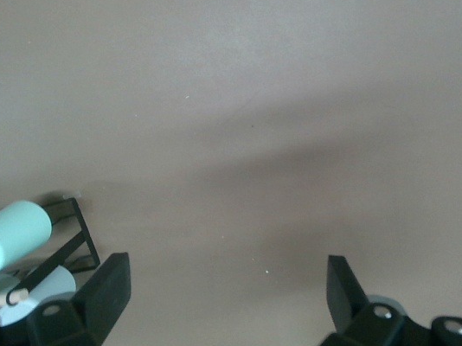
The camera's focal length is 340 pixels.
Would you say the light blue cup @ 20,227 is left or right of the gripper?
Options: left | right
left

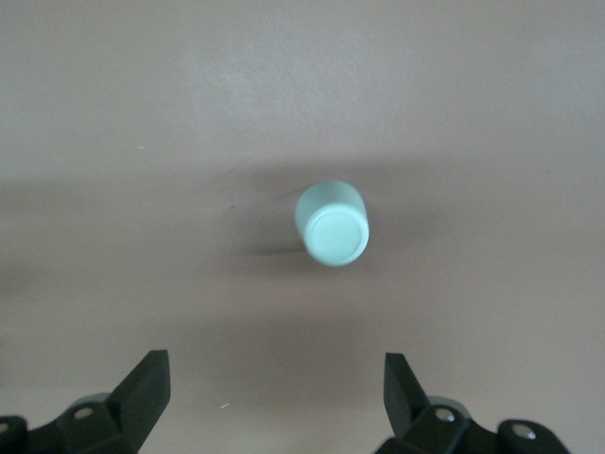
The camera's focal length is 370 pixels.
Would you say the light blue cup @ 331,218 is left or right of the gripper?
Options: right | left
right

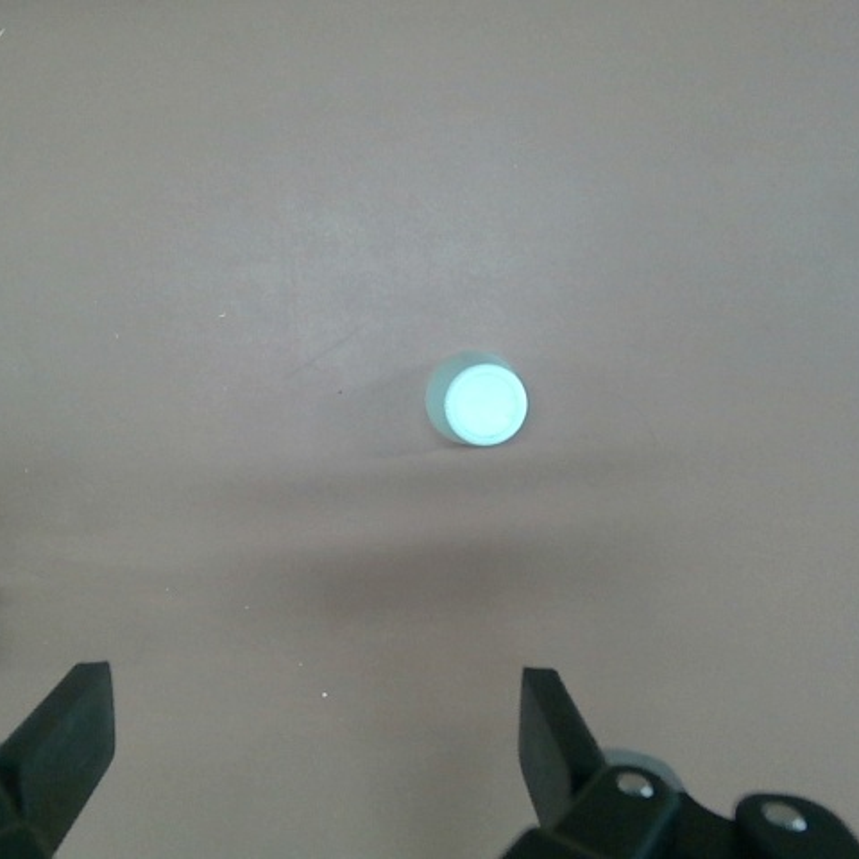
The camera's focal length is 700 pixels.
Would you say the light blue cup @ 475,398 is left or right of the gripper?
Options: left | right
right

